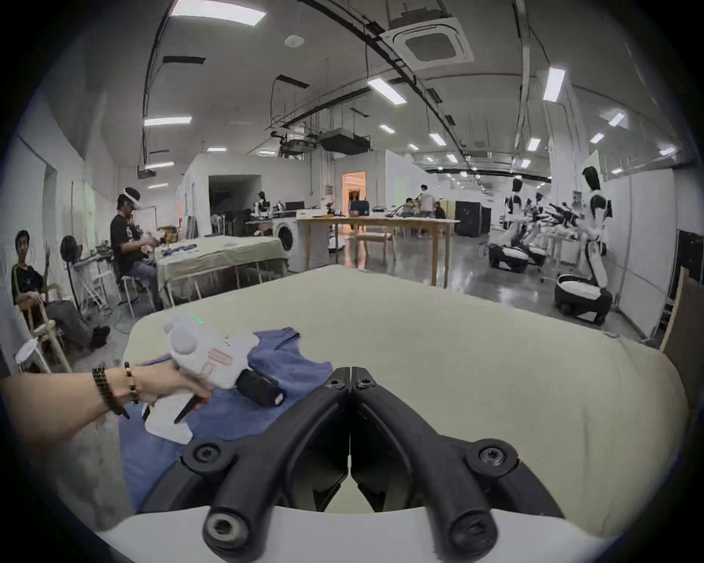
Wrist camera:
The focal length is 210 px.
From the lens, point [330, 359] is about 0.453 m away.
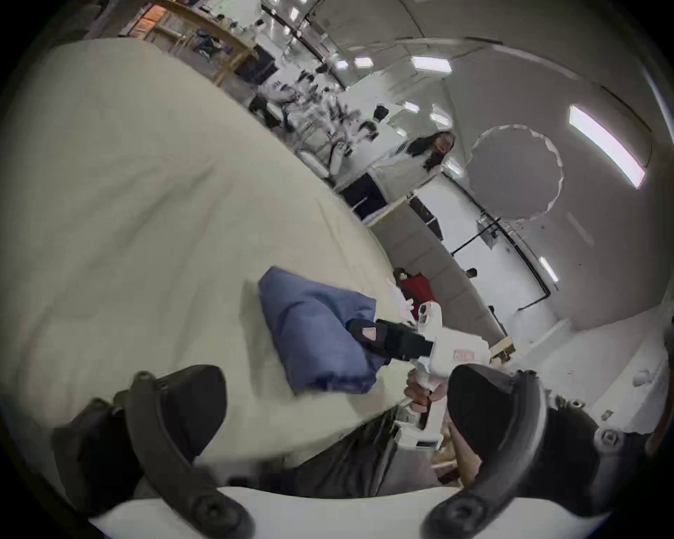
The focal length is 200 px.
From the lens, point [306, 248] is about 0.384 m away.
